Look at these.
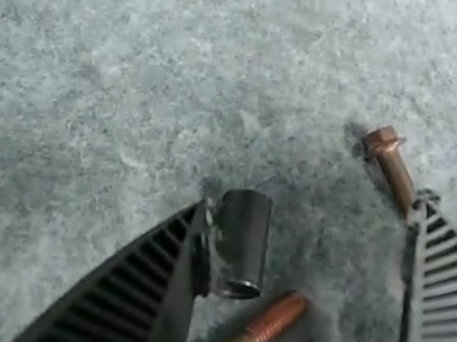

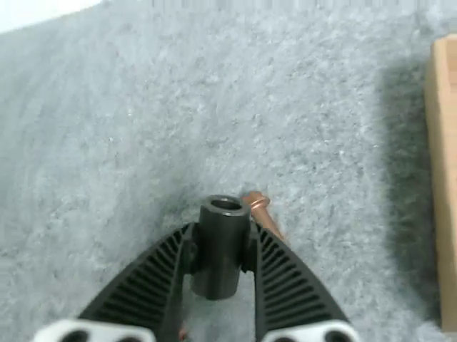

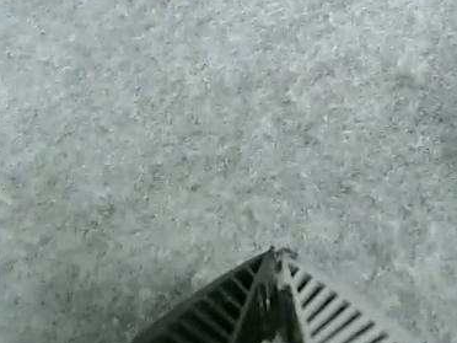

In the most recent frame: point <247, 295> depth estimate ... 4.6 in.
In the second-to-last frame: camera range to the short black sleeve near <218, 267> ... 4.4 in.
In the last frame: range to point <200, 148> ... 9.2 in.
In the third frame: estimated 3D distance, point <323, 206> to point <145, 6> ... 5.9 in.
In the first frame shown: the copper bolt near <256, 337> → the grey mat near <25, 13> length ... 5.3 in.
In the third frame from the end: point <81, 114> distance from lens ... 7.9 in.
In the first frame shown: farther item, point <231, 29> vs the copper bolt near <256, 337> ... Point <231, 29>.
